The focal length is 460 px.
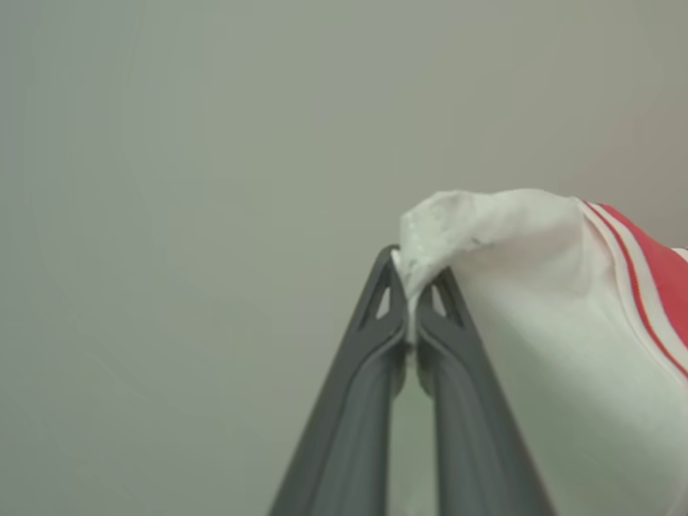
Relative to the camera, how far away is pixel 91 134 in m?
0.37

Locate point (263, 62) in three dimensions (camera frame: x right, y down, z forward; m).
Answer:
(-0.059, -0.144, 0.334)

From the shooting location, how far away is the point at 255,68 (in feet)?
1.10

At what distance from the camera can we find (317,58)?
1.088 ft

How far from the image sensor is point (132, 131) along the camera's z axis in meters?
0.36

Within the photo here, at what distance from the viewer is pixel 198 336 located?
1.389 feet

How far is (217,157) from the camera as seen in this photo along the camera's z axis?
13.87 inches

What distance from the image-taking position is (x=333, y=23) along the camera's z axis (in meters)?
0.33

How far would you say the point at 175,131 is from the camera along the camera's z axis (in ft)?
1.16

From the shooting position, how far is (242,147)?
0.35 meters

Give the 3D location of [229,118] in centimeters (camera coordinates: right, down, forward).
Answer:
(-8.5, -10.4, 34.6)
